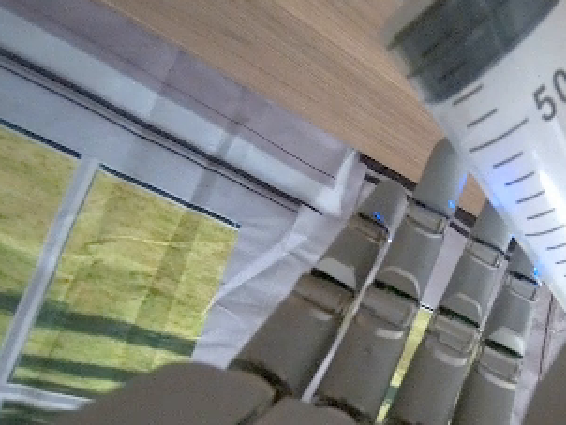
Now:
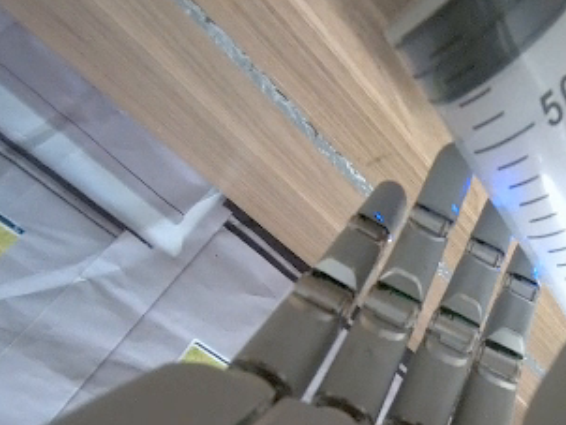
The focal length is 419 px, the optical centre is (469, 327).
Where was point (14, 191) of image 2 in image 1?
[224, 195]
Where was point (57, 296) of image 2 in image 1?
[275, 271]
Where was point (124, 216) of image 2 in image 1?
[296, 192]
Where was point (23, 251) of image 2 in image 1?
[244, 242]
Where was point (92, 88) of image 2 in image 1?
[244, 89]
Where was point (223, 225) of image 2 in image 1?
[364, 179]
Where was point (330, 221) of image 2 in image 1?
hidden
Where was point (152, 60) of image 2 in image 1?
[317, 35]
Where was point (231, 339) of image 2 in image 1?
hidden
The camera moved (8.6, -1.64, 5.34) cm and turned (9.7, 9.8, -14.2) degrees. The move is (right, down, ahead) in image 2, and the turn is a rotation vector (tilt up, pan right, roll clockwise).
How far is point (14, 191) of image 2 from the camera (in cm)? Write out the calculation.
In image 1: (224, 195)
Lens distortion: small, but non-square pixels can throw off triangulation
Depth by eye ≈ 34.6 cm
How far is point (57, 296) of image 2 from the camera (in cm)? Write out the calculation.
In image 1: (275, 271)
Lens distortion: small
Without the rotation = (275, 271) rotated by (-9.7, -9.8, 14.2) degrees = (198, 281)
Disparity in x = 198 − 57 = 141 px
Pixels from centre = 198 − 469 = -271 px
Depth = (focal length × move right − pixels from centre × move ahead) ÷ disparity = (419 × 8.6 − (-271) × 5.34) ÷ 141 = (3603.4 − (-1447.14)) ÷ 141 = 5050.54 ÷ 141 = 35.8 cm
